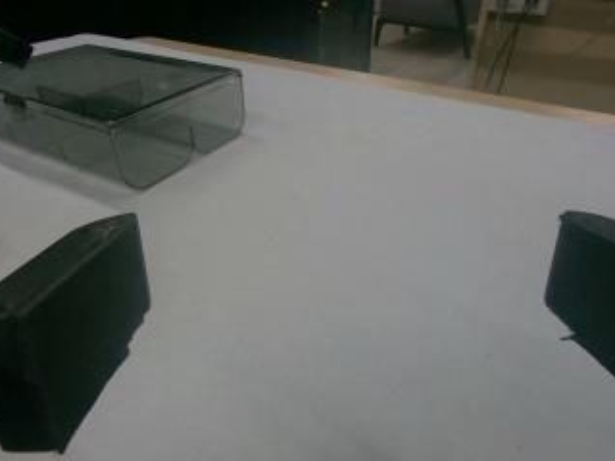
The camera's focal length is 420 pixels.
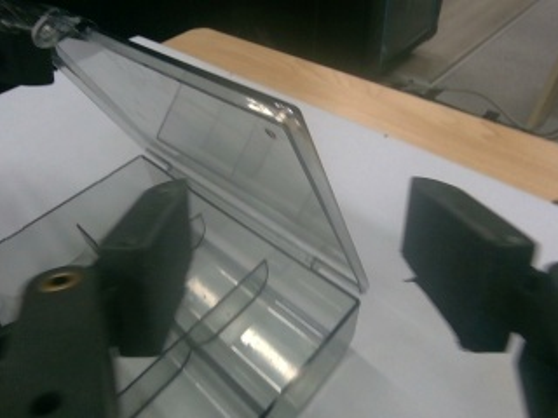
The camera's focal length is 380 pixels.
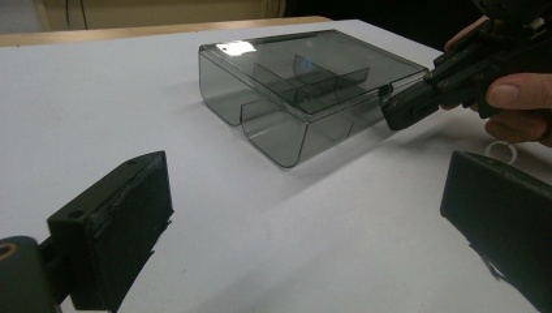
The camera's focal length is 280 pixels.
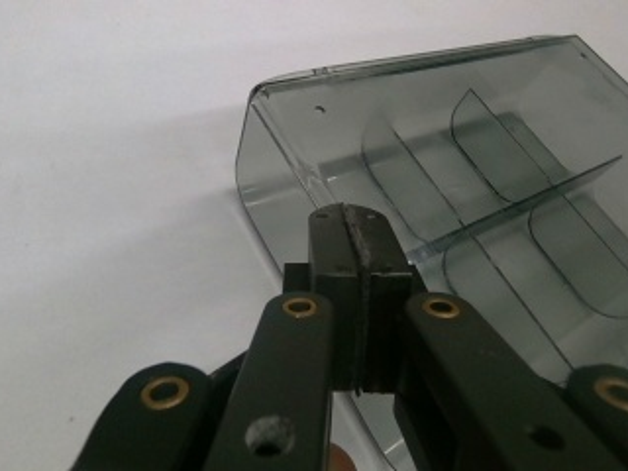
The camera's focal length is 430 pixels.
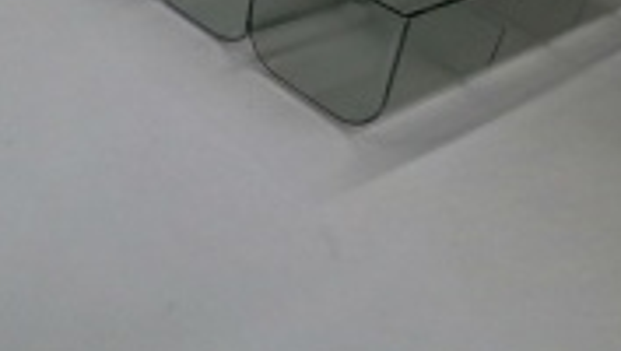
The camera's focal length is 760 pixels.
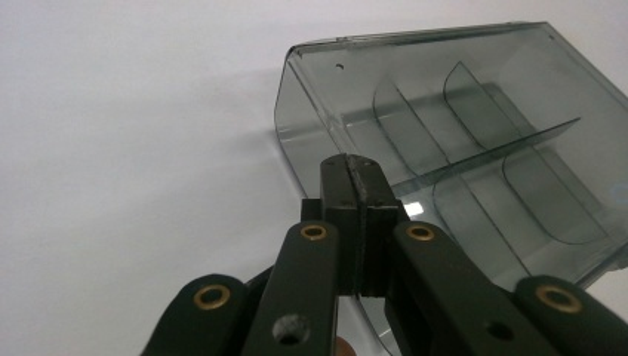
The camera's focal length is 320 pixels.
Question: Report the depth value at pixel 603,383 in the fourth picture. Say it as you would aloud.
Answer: Two inches.

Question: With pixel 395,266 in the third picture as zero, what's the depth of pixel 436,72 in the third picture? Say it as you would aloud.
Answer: Three inches.

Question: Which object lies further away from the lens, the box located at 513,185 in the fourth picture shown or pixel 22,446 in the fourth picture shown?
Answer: The box located at 513,185 in the fourth picture shown.

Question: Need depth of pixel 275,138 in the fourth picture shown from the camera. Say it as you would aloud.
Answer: Five inches.

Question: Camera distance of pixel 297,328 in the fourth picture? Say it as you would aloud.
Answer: Three inches.

